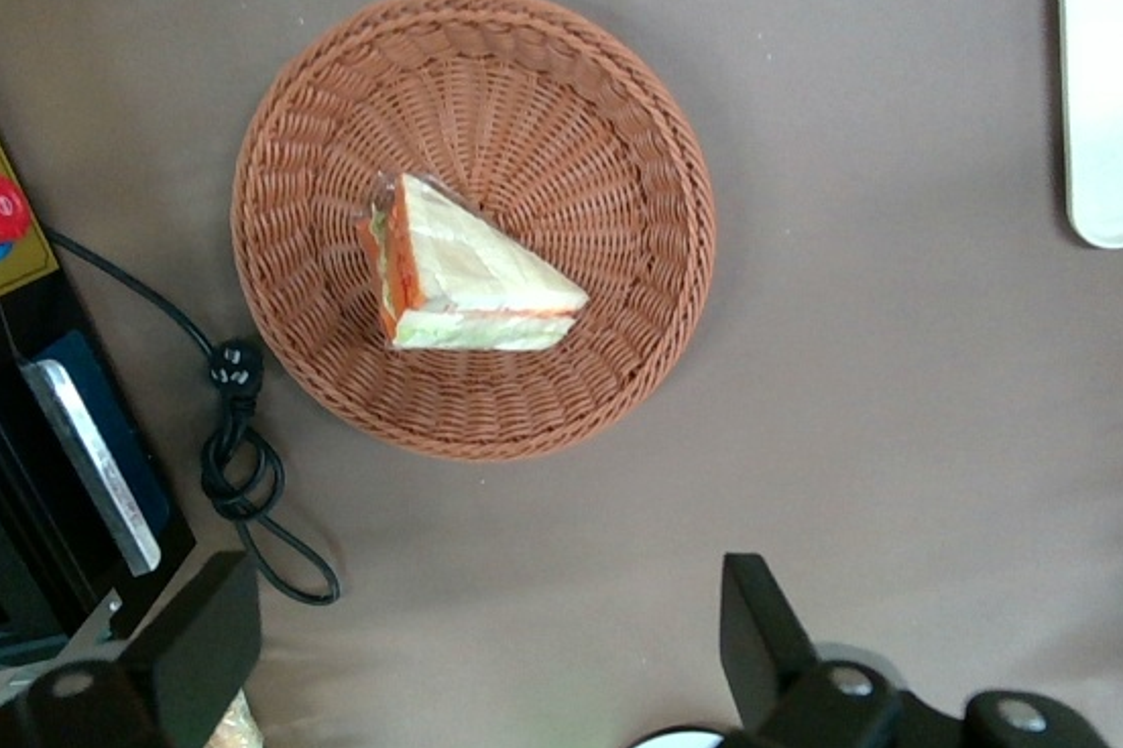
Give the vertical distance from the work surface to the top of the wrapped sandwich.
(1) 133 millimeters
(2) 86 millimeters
1

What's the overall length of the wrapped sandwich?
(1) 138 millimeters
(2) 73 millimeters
1

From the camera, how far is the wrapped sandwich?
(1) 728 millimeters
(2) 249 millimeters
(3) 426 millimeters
3

